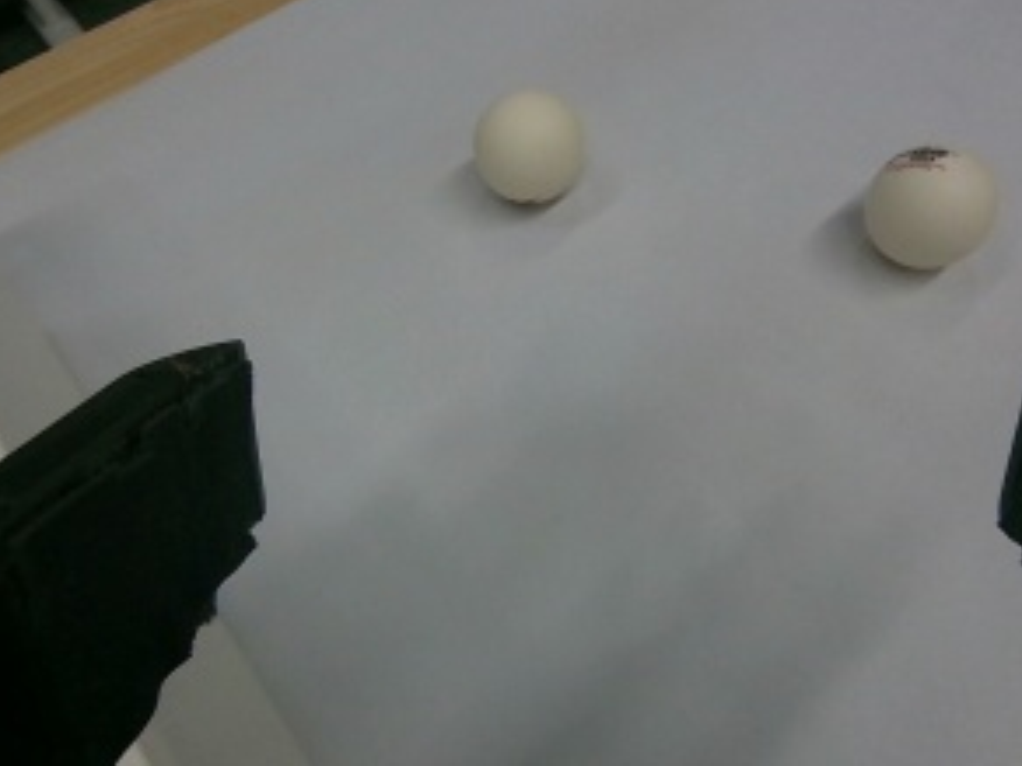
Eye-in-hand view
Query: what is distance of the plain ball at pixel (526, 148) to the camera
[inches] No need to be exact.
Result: approx. 10 inches
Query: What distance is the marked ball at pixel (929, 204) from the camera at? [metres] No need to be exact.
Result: approx. 0.23 metres
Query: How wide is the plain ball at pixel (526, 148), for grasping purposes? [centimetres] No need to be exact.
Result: approx. 4 centimetres
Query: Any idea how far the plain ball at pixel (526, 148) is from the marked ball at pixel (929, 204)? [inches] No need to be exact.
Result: approx. 5 inches
